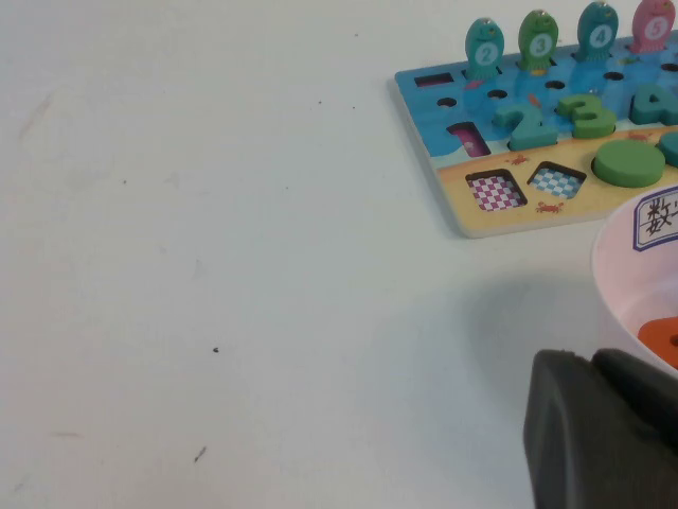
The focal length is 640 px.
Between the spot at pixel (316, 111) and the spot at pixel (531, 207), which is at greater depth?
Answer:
The spot at pixel (316, 111), I'd say.
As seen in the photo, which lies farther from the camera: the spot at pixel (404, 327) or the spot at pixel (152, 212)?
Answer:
The farther one is the spot at pixel (152, 212).
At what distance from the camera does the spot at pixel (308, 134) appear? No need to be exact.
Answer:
About 42 cm from the camera.
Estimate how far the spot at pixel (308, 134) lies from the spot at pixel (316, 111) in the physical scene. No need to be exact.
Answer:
About 3 cm, straight-line.
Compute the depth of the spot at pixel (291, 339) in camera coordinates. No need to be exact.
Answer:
It's roughly 29 cm from the lens.
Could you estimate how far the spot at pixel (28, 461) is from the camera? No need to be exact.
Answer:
The spot at pixel (28, 461) sits about 26 cm away.
